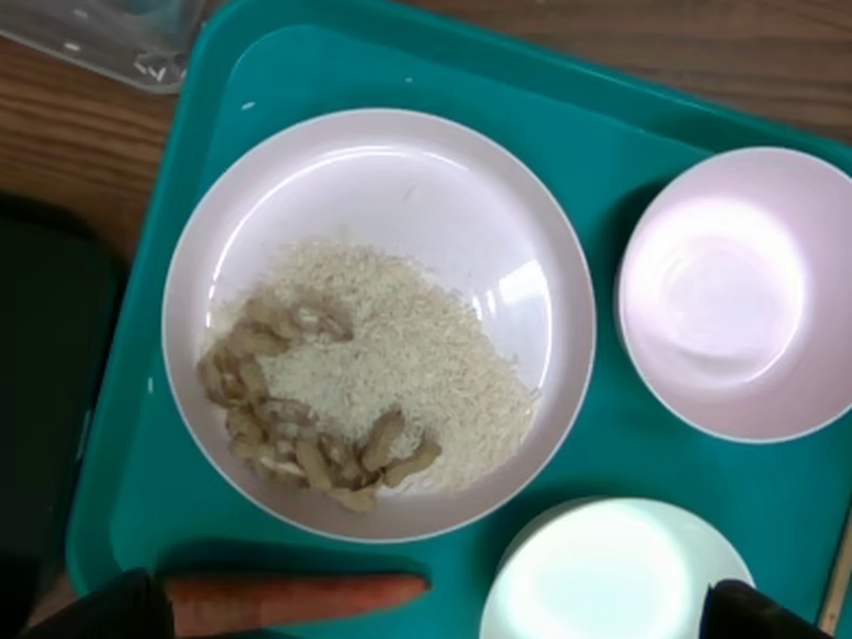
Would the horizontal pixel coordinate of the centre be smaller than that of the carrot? No.
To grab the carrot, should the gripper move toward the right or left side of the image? Left.
